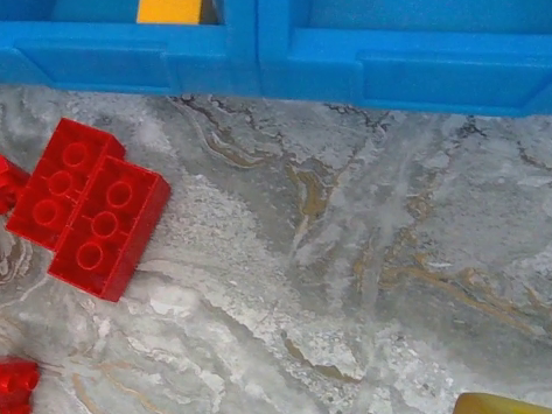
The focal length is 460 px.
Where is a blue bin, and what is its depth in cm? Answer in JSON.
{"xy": [56, 27], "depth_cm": 20.3}
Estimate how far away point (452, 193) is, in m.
0.211
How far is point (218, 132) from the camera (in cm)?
23.9
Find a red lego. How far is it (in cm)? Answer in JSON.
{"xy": [43, 210], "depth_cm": 22.4}
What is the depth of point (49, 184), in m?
0.224
